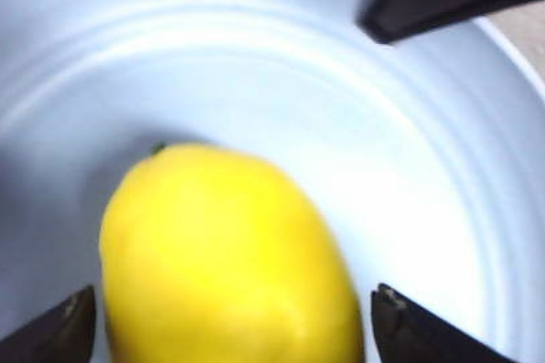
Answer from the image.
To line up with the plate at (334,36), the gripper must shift right.
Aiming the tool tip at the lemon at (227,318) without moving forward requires 0.2 centimetres to the left and 0.8 centimetres up.
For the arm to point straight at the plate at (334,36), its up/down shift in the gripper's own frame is 4.7 centimetres up.
